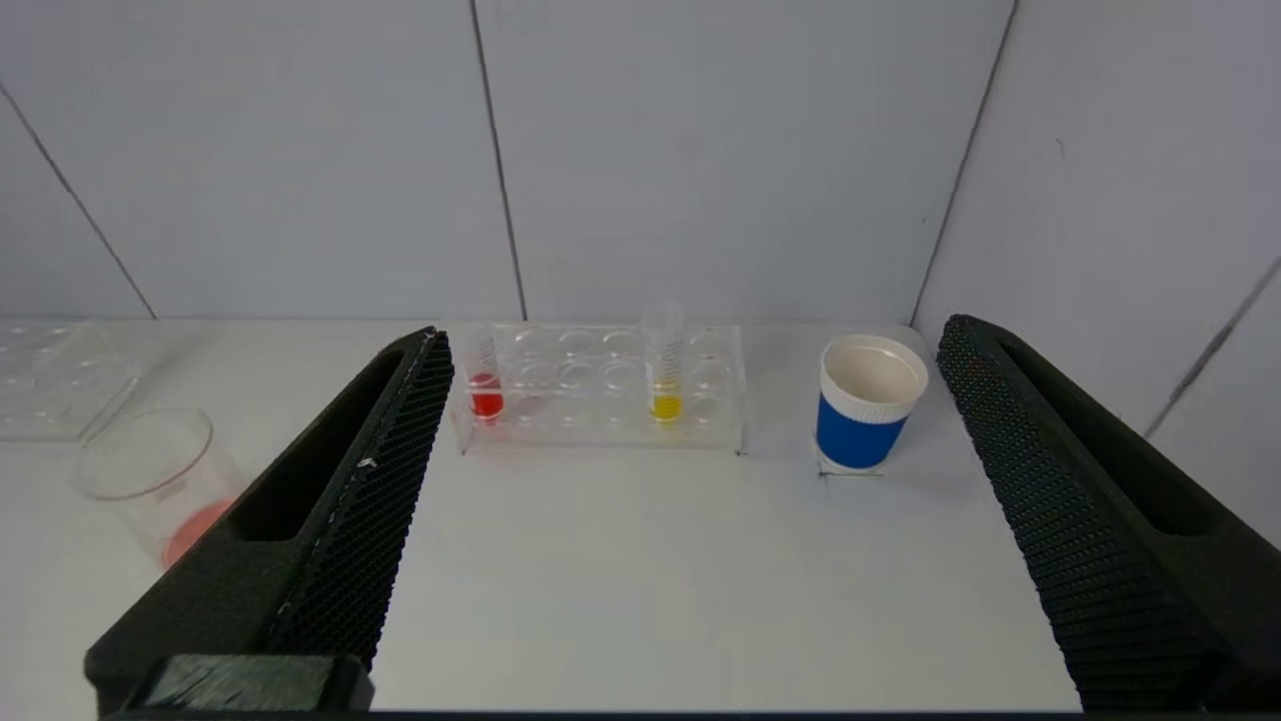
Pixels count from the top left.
> Measuring x from the photo's centre, increasing to the right, is the paper cup's horizontal error negative or positive?
positive
> If the emptied test tube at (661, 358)'s image x-coordinate (increasing rightward) were mistakenly reported using the paper cup's, would the value be too small or too large?
too large
